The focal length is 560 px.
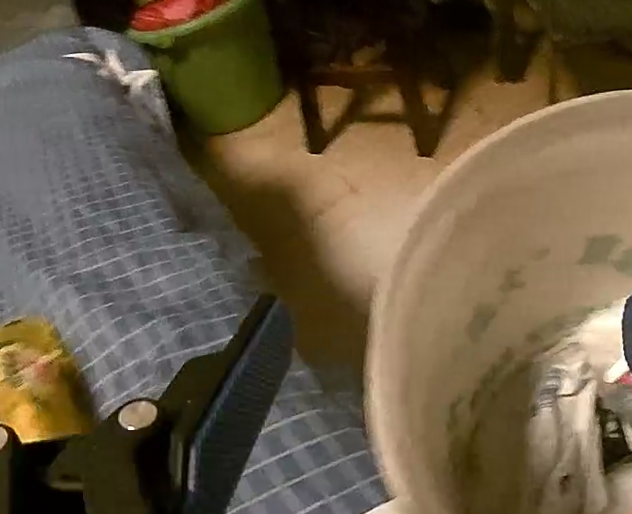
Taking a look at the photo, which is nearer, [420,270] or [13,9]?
[420,270]

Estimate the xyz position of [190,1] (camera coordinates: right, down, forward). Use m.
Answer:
(-0.280, -0.500, 1.032)

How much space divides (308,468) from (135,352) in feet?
0.330

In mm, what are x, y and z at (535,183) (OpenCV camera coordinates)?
(105, -34, 249)

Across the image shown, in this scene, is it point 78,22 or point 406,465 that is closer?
point 406,465

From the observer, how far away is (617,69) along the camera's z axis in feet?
3.352

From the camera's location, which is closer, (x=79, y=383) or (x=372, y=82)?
(x=79, y=383)

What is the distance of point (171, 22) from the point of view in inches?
40.48

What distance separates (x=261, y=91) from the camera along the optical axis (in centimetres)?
120.5

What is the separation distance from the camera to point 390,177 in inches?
41.04

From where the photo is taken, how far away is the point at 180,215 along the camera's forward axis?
35.6 cm

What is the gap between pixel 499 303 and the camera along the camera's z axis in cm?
30.3

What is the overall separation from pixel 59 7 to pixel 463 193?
0.861 m

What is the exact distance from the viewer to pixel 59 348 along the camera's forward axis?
0.844ft

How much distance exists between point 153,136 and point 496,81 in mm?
900

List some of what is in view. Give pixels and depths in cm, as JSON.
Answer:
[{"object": "green bin", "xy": [212, 48], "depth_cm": 107.3}, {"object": "gold wrapper", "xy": [22, 381], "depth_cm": 21.5}, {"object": "blue bedspread", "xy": [32, 201], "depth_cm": 36.8}]

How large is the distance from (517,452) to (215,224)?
0.243 m

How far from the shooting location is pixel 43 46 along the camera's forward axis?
627 mm
